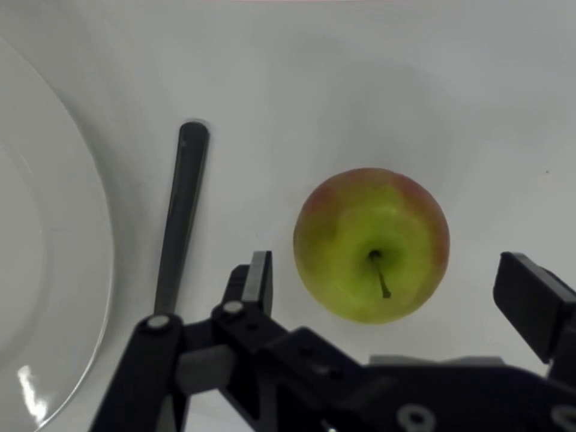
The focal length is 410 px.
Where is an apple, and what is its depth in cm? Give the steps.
Location: (372, 228)
Edges: (297, 221), (445, 270)
Size in the image = √((445 − 297)² + (270 − 221)²) = 156 px
True size ≈ 6.4 cm
Distance from the camera = focal length × true size / size in the image = 410 × 6.4 / 156 = 16.8 cm
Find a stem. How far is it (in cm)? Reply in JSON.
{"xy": [375, 255], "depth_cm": 16.2}
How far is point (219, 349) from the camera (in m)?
0.106
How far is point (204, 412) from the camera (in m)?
0.239
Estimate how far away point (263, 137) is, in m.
0.213
